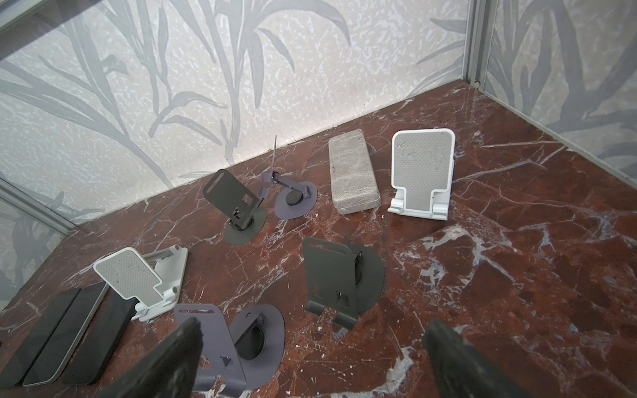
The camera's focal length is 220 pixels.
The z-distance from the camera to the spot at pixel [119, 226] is 0.576 m.
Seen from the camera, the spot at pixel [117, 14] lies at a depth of 0.408 m.
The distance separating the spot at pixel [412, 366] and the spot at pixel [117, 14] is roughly 0.672 m.
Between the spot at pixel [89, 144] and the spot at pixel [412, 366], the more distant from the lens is the spot at pixel [89, 144].
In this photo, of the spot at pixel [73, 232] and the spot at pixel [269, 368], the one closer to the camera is the spot at pixel [269, 368].
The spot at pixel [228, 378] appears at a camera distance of 0.209 m.
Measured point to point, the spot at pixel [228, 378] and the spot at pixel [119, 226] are 0.563 m apart.
